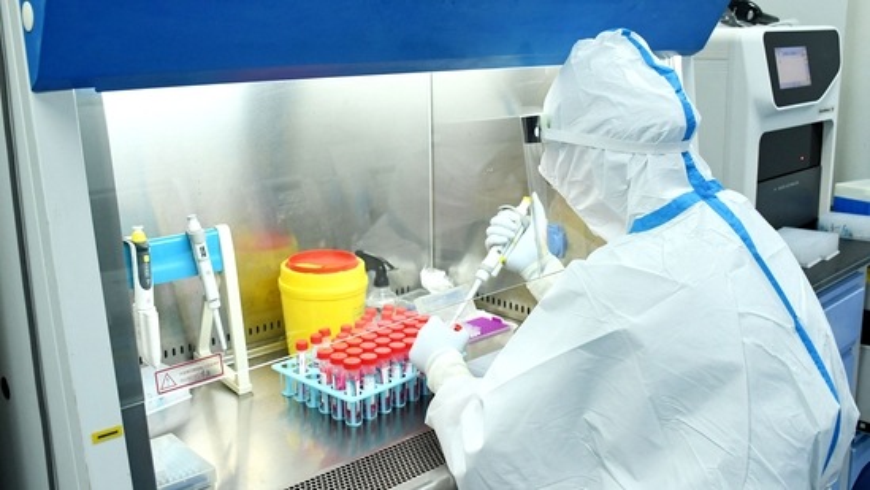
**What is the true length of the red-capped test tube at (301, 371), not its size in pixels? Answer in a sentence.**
The estimate for the length of the red-capped test tube at (301, 371) is 0.10 meters.

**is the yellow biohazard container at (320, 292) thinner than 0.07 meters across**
no

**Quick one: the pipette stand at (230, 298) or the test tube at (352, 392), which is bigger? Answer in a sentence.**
In reality, between the pipette stand at (230, 298) and the test tube at (352, 392), the bigger object is the pipette stand.

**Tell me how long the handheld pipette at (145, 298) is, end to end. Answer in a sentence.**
The physical length of the handheld pipette at (145, 298) comes to roughly 0.21 meters.

